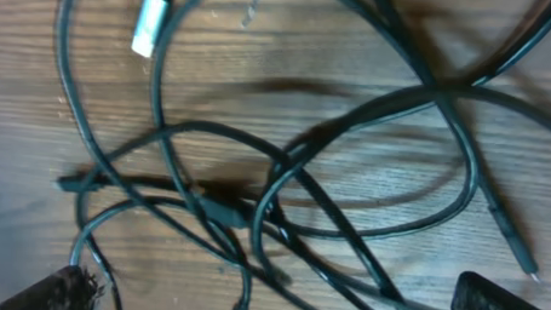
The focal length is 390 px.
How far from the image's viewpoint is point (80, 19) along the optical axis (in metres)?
0.184

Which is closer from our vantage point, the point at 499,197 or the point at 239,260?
the point at 499,197

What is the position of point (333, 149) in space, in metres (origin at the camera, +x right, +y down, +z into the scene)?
(0.026, -0.003, 0.177)

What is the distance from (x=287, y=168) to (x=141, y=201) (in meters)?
0.105

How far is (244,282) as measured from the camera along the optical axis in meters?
0.249

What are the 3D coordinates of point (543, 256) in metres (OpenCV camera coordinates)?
(0.118, 0.044, 0.171)

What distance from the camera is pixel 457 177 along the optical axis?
164mm

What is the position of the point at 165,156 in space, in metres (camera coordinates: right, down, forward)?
(-0.059, 0.001, 0.210)

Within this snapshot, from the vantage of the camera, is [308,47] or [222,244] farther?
[222,244]

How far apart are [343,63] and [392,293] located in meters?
0.132

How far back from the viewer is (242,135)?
188 mm

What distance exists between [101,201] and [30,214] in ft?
0.264

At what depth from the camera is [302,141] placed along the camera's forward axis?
0.180m

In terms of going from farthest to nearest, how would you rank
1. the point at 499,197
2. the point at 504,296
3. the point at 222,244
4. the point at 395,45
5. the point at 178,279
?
the point at 178,279 → the point at 222,244 → the point at 499,197 → the point at 395,45 → the point at 504,296

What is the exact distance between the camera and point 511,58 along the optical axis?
13.2 cm

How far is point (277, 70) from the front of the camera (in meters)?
0.165

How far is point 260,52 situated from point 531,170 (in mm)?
117

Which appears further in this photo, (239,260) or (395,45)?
(239,260)

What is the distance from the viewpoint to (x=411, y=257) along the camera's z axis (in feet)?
0.643

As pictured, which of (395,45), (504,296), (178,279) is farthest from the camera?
(178,279)

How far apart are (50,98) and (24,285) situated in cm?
23.9

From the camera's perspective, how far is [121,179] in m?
0.236

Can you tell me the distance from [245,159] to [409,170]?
3.08 inches
